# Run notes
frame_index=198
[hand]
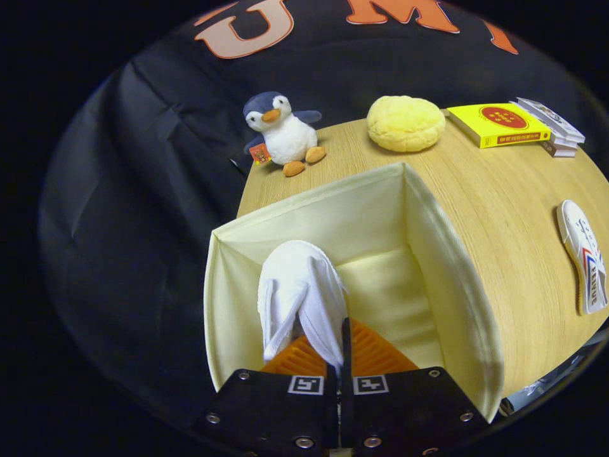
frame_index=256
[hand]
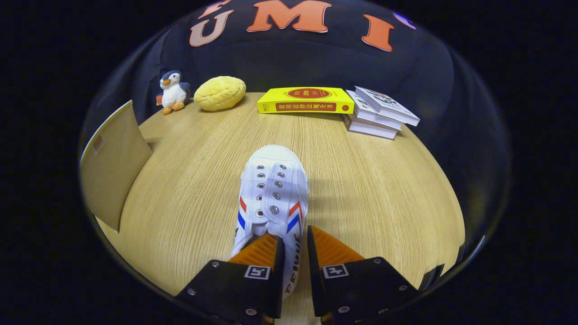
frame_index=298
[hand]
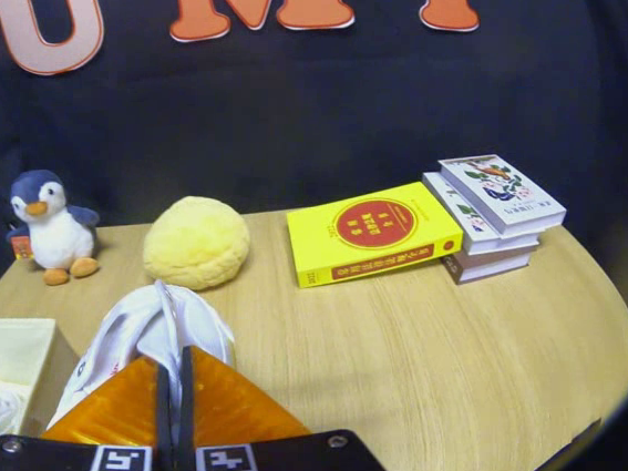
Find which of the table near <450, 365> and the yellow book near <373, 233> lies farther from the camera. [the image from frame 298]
The yellow book
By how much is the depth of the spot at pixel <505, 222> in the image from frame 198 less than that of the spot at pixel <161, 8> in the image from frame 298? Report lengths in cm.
28.8 cm
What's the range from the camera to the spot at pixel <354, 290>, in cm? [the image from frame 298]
Around 52.2 cm
